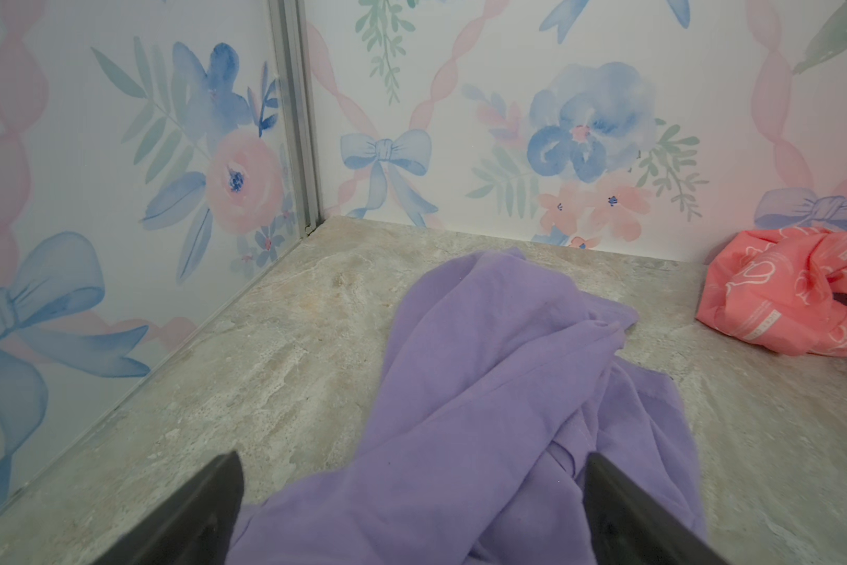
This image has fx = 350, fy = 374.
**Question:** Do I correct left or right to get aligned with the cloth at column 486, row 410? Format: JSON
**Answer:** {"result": "right"}

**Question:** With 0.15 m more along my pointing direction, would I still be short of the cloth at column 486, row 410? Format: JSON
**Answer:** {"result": false}

